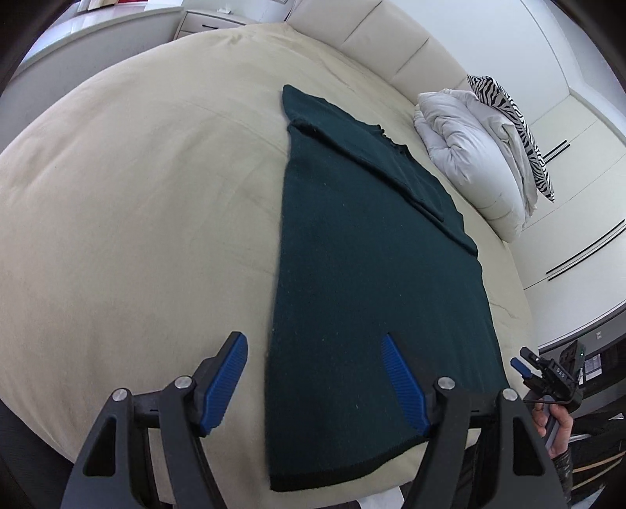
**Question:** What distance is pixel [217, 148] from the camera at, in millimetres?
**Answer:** 177

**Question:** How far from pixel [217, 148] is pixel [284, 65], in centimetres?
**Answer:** 40.6

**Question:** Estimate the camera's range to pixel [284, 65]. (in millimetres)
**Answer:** 383

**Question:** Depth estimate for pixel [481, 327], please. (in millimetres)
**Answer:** 326

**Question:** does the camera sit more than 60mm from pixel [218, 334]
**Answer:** Yes.

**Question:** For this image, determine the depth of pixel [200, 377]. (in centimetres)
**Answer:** 7.3

